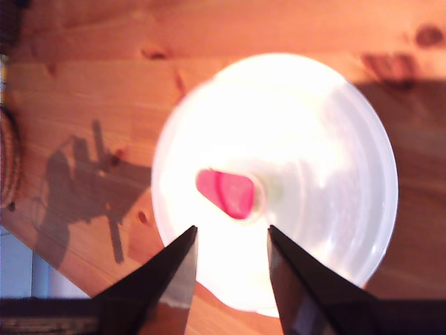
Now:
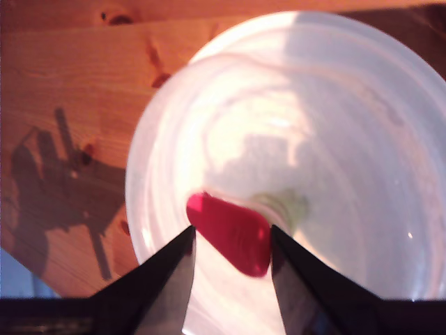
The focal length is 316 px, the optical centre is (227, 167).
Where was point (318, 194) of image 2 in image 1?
[289, 180]
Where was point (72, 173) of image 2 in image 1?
[101, 173]
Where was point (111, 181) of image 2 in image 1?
[134, 179]
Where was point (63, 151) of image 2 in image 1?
[95, 155]
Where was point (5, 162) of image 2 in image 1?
[40, 166]
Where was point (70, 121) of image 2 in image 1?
[106, 131]
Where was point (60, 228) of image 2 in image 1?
[82, 221]
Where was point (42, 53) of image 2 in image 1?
[89, 77]
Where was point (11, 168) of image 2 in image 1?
[45, 171]
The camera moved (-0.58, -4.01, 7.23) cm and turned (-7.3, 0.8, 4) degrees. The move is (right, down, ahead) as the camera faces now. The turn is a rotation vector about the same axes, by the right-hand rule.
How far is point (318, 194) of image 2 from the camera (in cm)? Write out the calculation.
Same point in image 1: (289, 180)
Lens distortion: small
With the camera's turn undone = (289, 180) rotated by (7.3, -0.8, -4) degrees = (284, 135)
Parallax in y = 135 - 194 = -59 px
Pixels from centre = 135 - 167 = -32 px
Depth = (focal length * move down - pixels from centre * move ahead) / parallax = (316 * (-4.01) - (-32) * 7.23) / (-59) = (-1267.16 - (-231.36)) / (-59) = -1035.8 / (-59) = 17.6 cm
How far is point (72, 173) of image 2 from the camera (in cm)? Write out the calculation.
Same point in image 1: (101, 173)
Lens distortion: small
With the camera's turn undone = (101, 173) rotated by (7.3, -0.8, -4) degrees = (95, 142)
Parallax in y = 142 - 173 = -31 px
Pixels from centre = 142 - 167 = -25 px
Depth = (focal length * move down - pixels from centre * move ahead) / parallax = (316 * (-4.01) - (-25) * 7.23) / (-31) = (-1267.16 - (-180.75)) / (-31) = -1086.41 / (-31) = 35.0 cm
